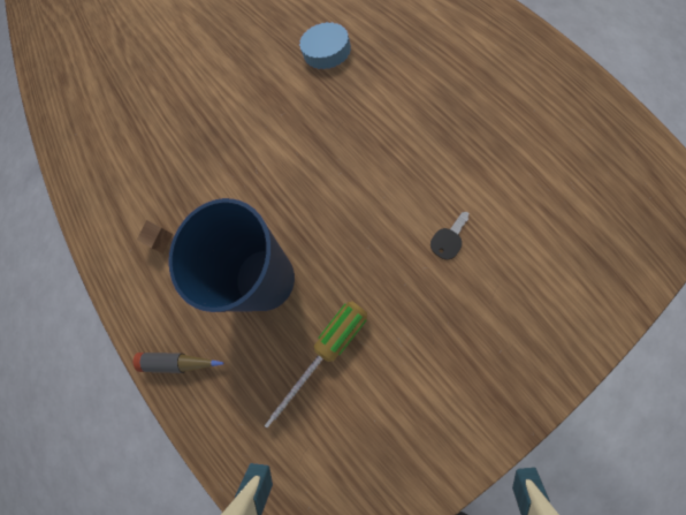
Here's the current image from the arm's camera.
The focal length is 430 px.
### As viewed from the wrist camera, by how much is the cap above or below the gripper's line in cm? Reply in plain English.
Nudge it 24.9 cm up.

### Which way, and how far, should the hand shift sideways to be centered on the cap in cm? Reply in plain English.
7.2 cm to the left to line up with the cap.

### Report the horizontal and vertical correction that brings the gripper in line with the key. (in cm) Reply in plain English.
4.6 cm to the right and 5.9 cm up should do it.

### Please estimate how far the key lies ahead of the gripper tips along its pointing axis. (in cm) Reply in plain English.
Around 22.5 cm to go.

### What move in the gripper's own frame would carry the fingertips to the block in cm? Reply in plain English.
22.7 cm to the left, 6.3 cm up and 22.4 cm forward to get there.

